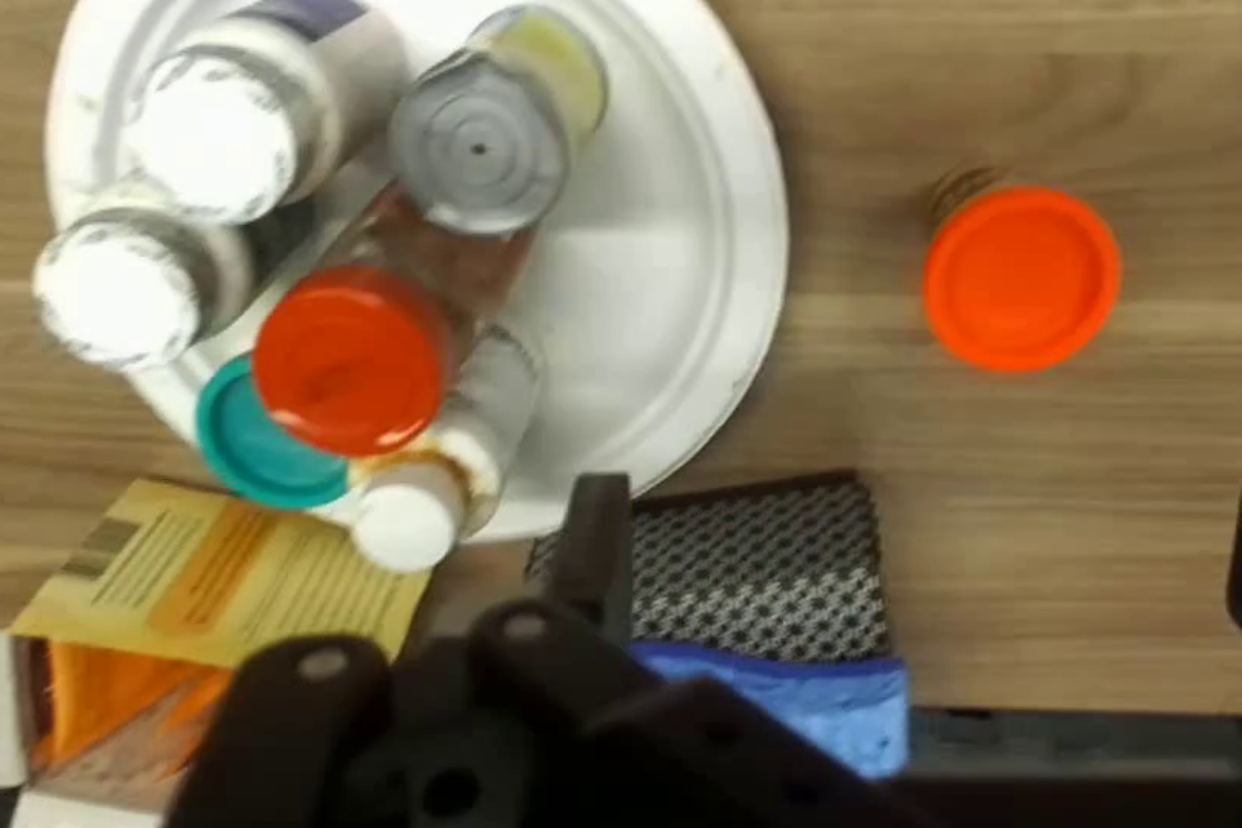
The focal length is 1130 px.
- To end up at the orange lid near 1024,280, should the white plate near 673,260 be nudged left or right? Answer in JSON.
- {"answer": "right"}
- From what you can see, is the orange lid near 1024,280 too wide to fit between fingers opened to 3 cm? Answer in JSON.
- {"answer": true}
